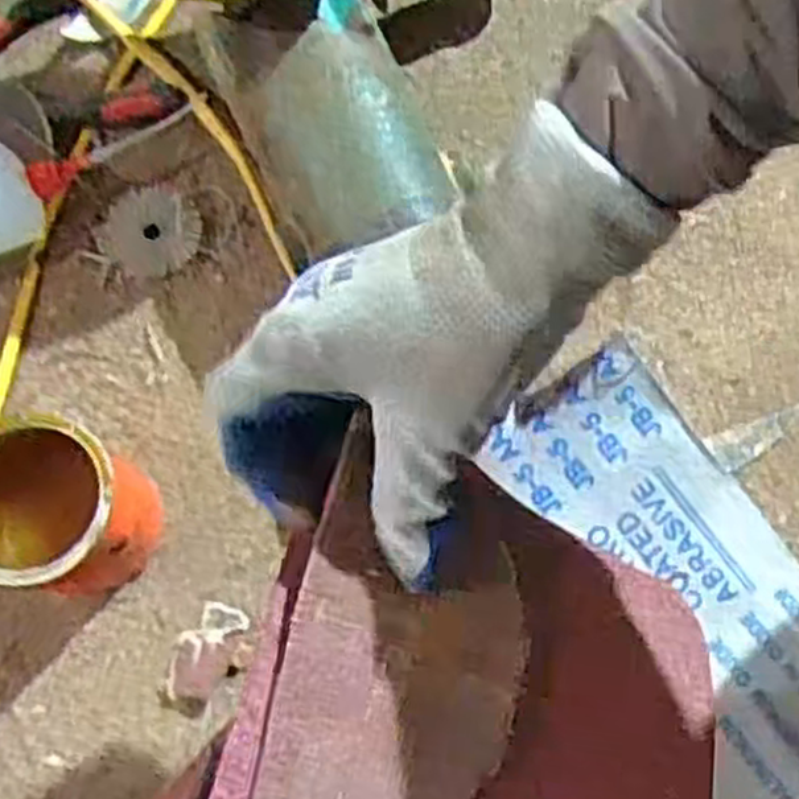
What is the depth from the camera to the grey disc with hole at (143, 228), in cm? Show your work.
Edges: (95, 234), (204, 234)
Real span parallel to the image plane ~ 5.8 cm
Span in pixels = 204 - 95 = 109 px
Focal length ~ 1060 px
Depth = focal length * real span / span in pixels = 1060 * 5.8 / 109 = 56.4 cm
